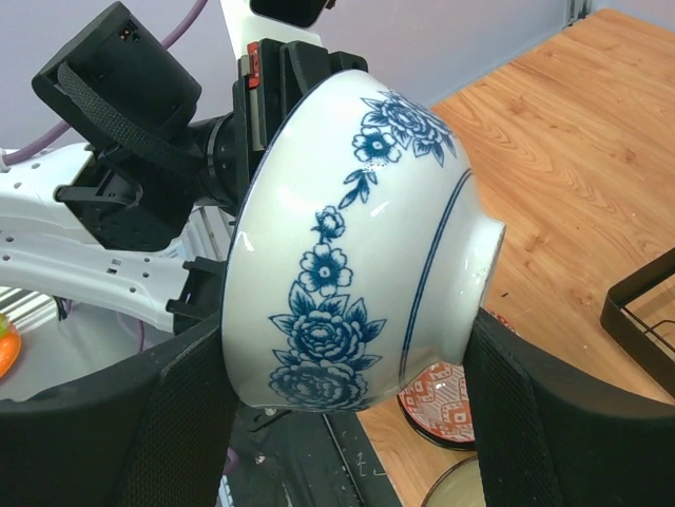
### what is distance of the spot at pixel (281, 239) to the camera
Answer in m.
0.107 m

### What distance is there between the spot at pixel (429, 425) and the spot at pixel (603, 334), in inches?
8.4 in

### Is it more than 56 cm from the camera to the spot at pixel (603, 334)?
no

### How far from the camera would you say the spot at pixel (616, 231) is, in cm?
50.2 cm

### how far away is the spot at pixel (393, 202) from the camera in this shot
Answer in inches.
4.3 in

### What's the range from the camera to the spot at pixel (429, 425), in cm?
37.9 cm

